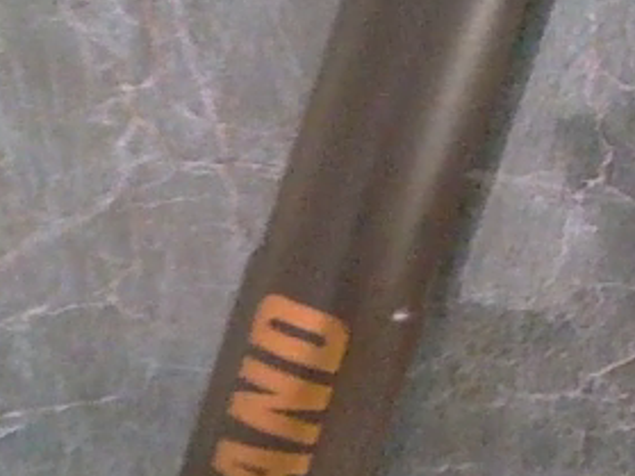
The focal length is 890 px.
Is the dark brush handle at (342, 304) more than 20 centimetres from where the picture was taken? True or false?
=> false
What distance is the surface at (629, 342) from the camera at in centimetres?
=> 11.0 centimetres
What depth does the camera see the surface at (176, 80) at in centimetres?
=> 13.1 centimetres
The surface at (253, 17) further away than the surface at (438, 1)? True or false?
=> true
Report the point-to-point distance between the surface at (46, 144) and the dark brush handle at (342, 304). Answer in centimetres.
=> 6.1 centimetres
